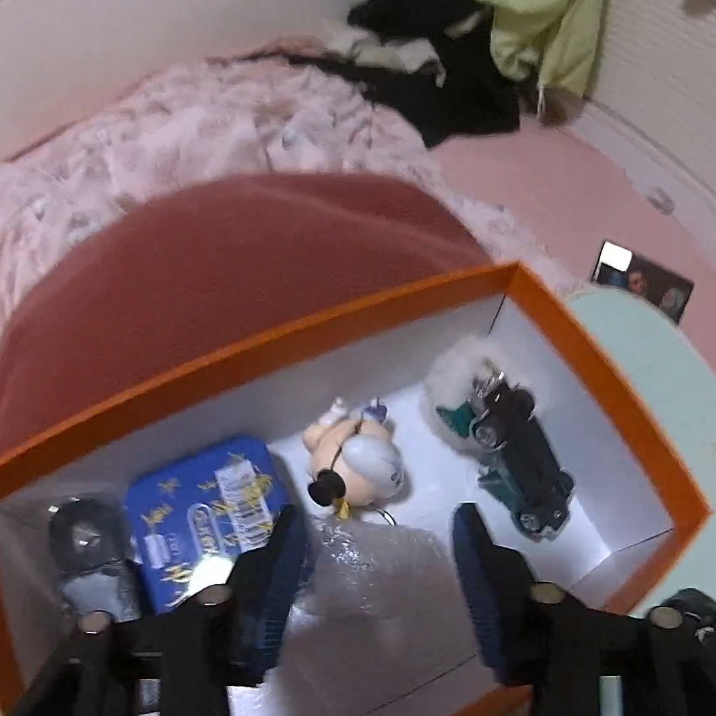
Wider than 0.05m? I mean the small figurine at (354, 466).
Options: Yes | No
No
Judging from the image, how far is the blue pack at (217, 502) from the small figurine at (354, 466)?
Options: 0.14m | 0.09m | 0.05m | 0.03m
0.05m
